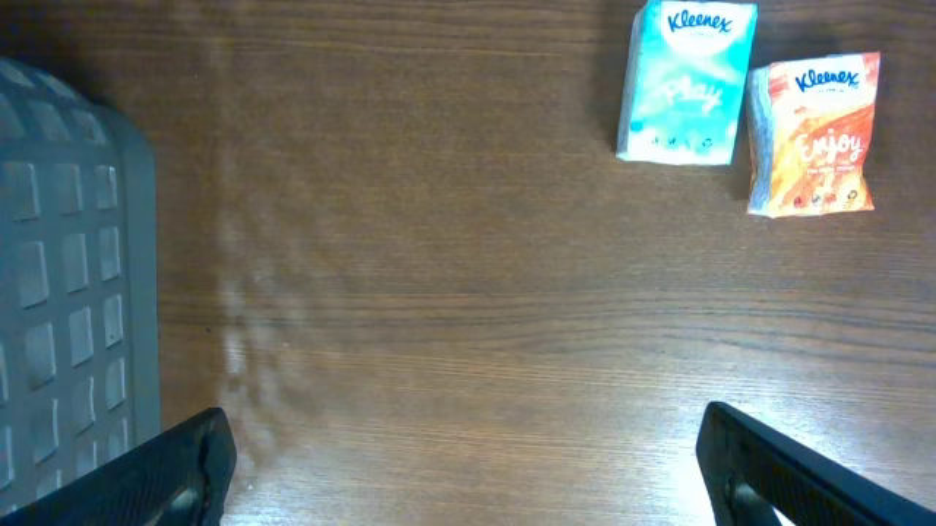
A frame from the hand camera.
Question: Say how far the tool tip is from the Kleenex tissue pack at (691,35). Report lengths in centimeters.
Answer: 22.1 cm.

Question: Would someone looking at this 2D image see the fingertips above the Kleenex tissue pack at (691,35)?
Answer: No.

